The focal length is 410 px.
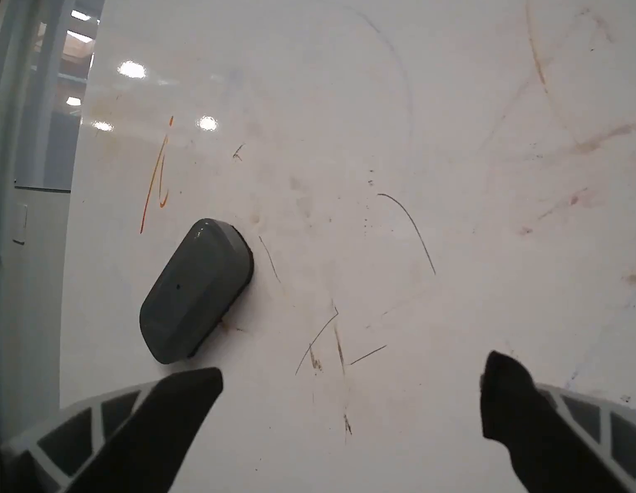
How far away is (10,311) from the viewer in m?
1.368

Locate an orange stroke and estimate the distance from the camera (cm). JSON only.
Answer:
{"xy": [154, 179], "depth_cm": 36.6}

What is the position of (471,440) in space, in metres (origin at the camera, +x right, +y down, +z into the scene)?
(0.081, 0.103, 0.200)

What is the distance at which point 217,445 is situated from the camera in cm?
30.8

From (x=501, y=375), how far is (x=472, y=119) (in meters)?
0.159

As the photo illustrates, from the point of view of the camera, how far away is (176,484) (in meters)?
0.336

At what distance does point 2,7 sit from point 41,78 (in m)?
0.377

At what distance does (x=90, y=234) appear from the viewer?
426 mm

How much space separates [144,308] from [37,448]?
11.11 inches

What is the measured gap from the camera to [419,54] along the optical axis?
0.230 metres

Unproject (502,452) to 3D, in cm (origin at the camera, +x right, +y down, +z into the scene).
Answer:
(9.5, 10.7, 19.1)

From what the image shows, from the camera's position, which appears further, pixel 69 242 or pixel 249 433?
pixel 69 242

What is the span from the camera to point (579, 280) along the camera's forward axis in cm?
17.7

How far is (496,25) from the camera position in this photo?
0.669ft

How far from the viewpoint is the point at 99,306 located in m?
0.411

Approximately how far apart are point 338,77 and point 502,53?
0.336 feet

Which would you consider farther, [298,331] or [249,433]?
[249,433]

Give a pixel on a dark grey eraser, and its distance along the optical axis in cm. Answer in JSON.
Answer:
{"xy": [194, 298], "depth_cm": 29.0}

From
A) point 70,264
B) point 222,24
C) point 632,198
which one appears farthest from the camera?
point 70,264
